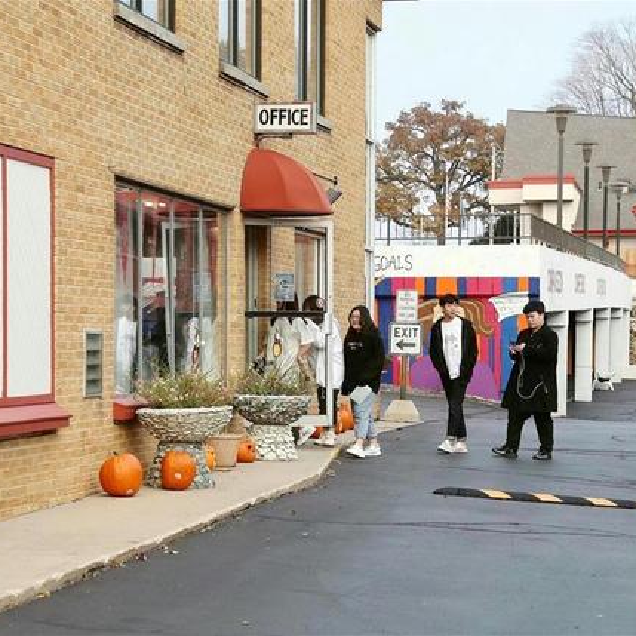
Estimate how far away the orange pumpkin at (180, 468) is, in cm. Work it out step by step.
Edges: (177, 450), (177, 490)
Actual size ≈ 34.0 cm
Size in the image = 490 - 450 = 40 px
Focal length ≈ 1270 px
Depth = focal length * actual size / size in the image = 1270 * 34.0 / 40 = 1079.5 cm
